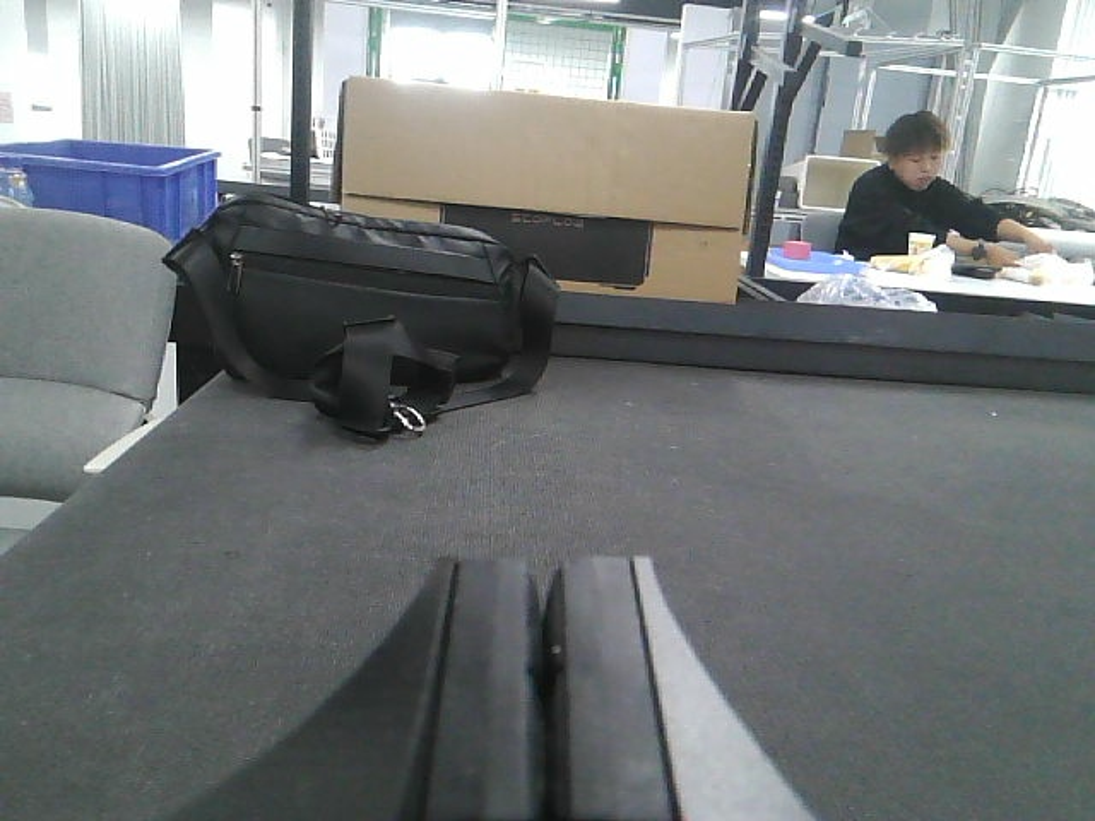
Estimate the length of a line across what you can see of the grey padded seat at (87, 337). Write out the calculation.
Actual size ≈ 33.4 cm
Edges: (87, 214), (87, 464)
Size in pixels = 464 - 214 = 250 px
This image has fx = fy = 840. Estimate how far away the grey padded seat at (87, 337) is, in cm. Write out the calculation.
Depth = focal length · actual size / size in pixels = 840 · 33.4 / 250 = 112.2 cm
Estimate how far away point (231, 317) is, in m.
0.766
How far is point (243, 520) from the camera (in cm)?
51.5
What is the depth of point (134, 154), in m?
1.655
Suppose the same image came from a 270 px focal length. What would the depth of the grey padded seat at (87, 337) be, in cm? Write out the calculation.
Depth = focal length · actual size / size in pixels = 270 · 33.4 / 250 = 36.1 cm
